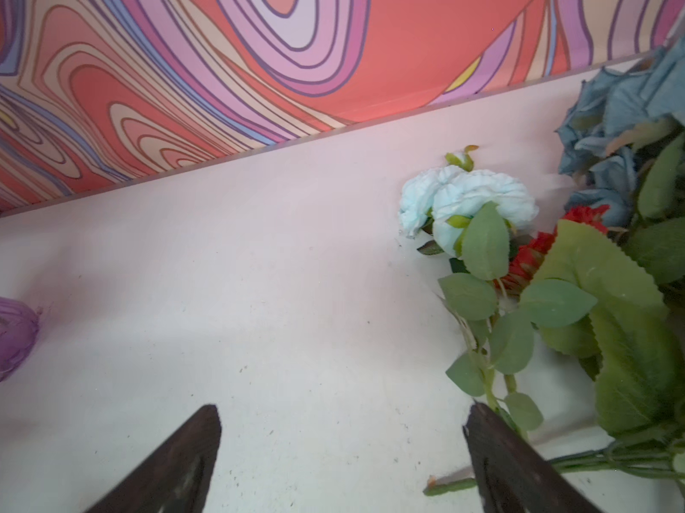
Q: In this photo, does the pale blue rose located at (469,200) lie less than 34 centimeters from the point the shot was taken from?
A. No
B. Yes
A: B. Yes
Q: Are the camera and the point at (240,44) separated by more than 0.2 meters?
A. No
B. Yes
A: B. Yes
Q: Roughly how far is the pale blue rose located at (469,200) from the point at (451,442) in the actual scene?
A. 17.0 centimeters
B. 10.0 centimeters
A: A. 17.0 centimeters
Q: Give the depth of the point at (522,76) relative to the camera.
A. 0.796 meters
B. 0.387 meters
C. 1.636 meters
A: B. 0.387 meters
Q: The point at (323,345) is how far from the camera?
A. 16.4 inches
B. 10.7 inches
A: B. 10.7 inches
